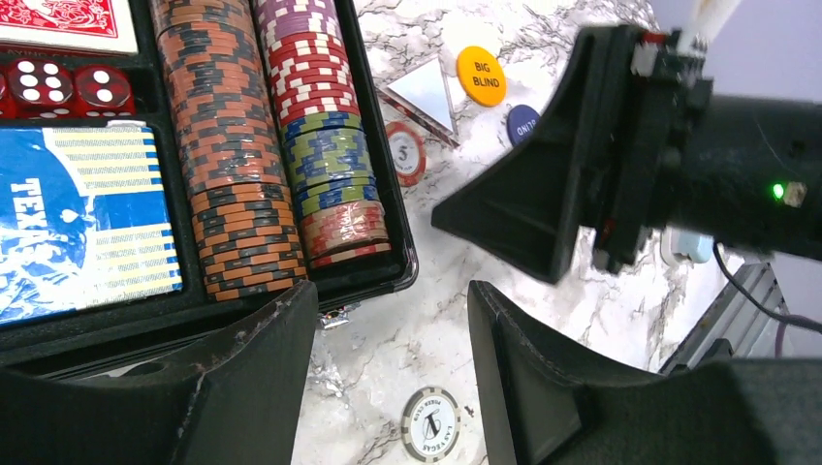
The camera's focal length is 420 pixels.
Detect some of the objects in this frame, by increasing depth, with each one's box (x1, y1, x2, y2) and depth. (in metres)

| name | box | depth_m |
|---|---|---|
| red die | [7, 58, 74, 118] | 0.145 |
| red die | [74, 65, 136, 117] | 0.156 |
| red poker chip | [276, 90, 357, 109] | 0.186 |
| red poker chip | [272, 74, 353, 95] | 0.187 |
| red poker chip | [267, 46, 348, 65] | 0.188 |
| red poker chip | [269, 62, 351, 82] | 0.191 |
| white poker chip | [401, 387, 461, 463] | 0.239 |
| red poker chip | [386, 122, 427, 187] | 0.269 |
| white triangular object | [387, 57, 455, 133] | 0.280 |
| yellow big blind button | [457, 46, 507, 107] | 0.320 |

